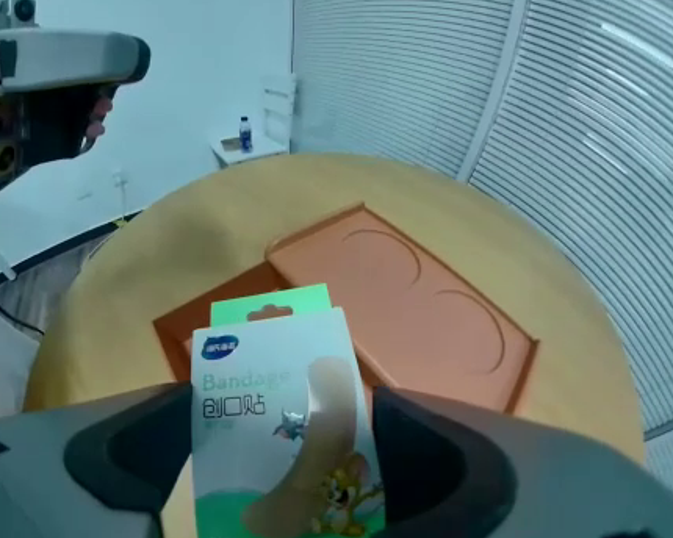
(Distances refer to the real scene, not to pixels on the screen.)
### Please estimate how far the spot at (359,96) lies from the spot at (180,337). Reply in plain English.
That's roughly 114.5 centimeters.

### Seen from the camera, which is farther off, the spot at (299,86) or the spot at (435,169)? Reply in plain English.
The spot at (299,86) is further away.

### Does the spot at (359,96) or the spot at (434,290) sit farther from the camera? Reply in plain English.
The farther one is the spot at (359,96).

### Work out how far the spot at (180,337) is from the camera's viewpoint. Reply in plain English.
That's 19.1 centimeters.

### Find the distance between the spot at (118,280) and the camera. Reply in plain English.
About 23.0 centimeters.

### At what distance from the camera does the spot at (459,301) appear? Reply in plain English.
About 22.1 centimeters from the camera.

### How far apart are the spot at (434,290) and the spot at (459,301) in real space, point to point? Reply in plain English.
Close to 2.7 centimeters.

